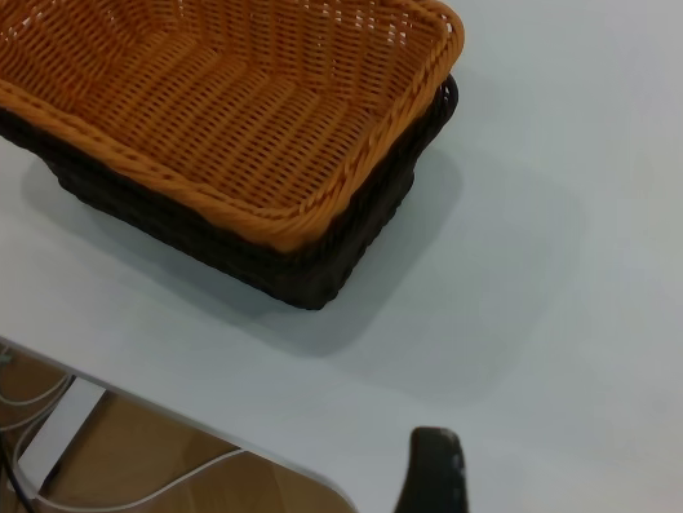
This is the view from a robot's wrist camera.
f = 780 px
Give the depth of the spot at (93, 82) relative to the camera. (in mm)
Looks like 601 millimetres.
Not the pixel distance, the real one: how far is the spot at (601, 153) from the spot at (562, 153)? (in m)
Looks like 0.028 metres.
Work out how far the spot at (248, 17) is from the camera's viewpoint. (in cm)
The depth is 58.2 centimetres.
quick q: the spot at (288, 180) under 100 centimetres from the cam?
yes
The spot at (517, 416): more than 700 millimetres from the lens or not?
no
